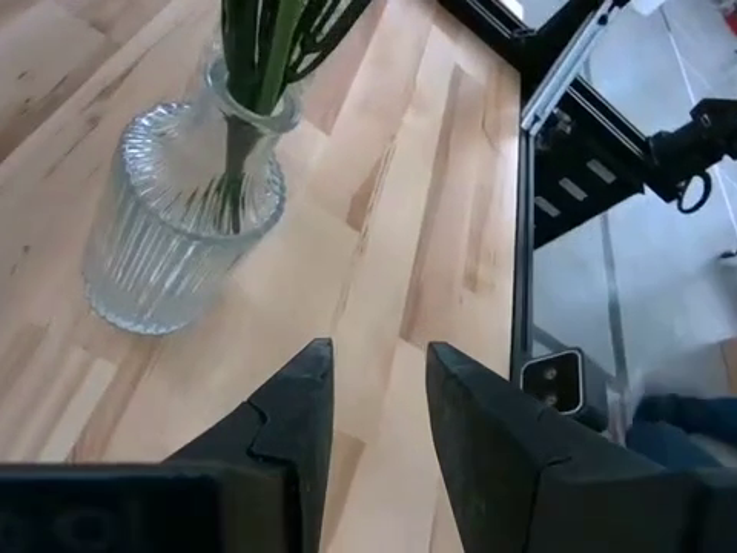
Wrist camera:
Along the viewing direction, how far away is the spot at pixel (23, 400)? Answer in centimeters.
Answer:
The camera is separated from the spot at pixel (23, 400) by 17.9 centimeters.
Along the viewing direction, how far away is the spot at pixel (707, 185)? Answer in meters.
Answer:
Looking through the camera, the spot at pixel (707, 185) is about 0.666 meters away.
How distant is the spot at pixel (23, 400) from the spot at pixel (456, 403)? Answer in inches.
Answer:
The Euclidean distance from the spot at pixel (456, 403) to the spot at pixel (23, 400) measures 6.9 inches.
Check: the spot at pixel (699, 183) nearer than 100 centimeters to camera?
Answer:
Yes
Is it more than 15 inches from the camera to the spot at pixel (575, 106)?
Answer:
Yes
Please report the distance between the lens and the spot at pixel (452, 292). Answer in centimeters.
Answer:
The spot at pixel (452, 292) is at a depth of 35.4 centimeters.
